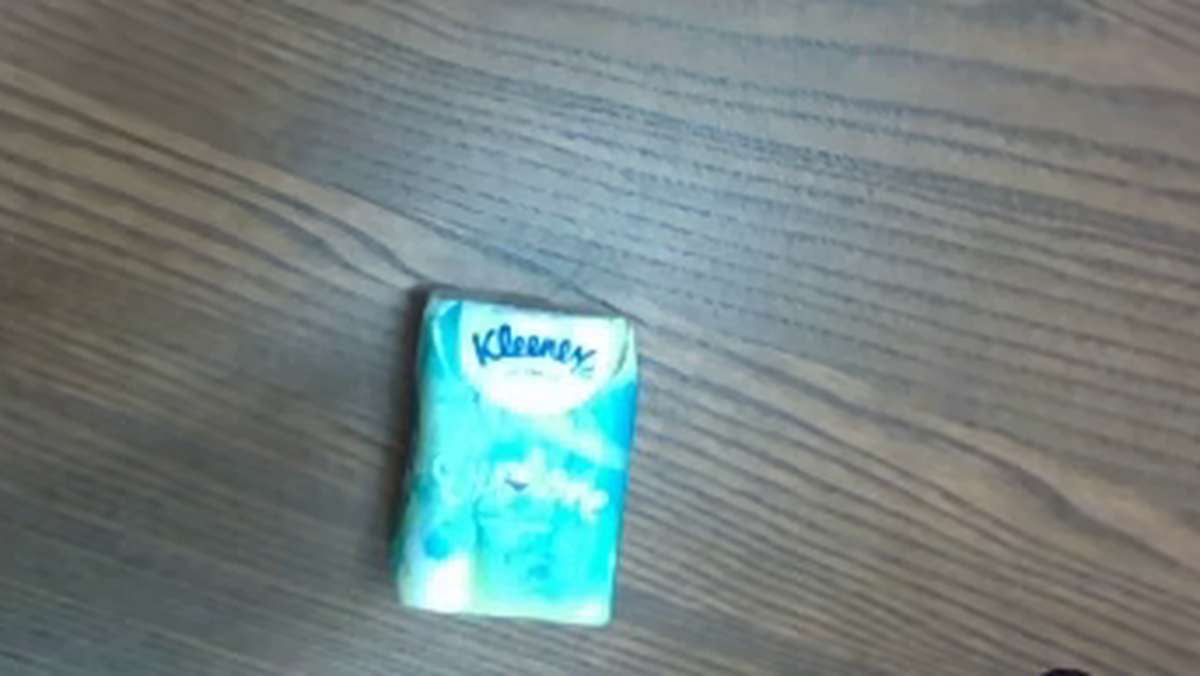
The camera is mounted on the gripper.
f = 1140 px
How far is the pale green packet at (512, 513) from me, looking through this camera? Tell me briefly.
Looks like 10.6 inches.
Let's figure out how wide the pale green packet at (512, 513) is. Tell me briefly.
roughly 1.9 inches
Along whichever side is longest, how long is the pale green packet at (512, 513)? Answer in a sentence.
It's about 2.9 inches long.
